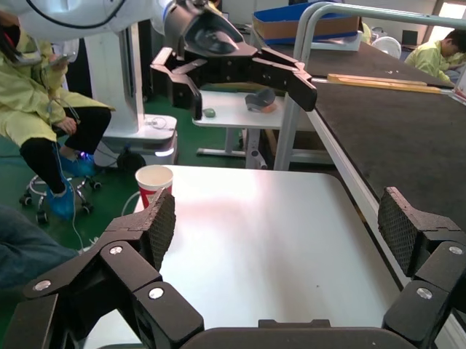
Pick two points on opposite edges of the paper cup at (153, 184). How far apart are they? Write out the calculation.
Physical size ≈ 7.9 cm
Endpoints: (139, 188), (172, 179)
Size in pixels = √((172 - 139)² + (188 - 179)²) = 34 px
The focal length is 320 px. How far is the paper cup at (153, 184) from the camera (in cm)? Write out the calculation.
Distance = focal length · physical size / size in pixels = 320 · 7.9 / 34 = 74.4 cm
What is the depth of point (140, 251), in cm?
10.8
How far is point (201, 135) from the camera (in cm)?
316.0
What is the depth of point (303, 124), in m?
1.387
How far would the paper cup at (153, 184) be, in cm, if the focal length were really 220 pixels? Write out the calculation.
Distance = focal length · physical size / size in pixels = 220 · 7.9 / 34 = 51.1 cm
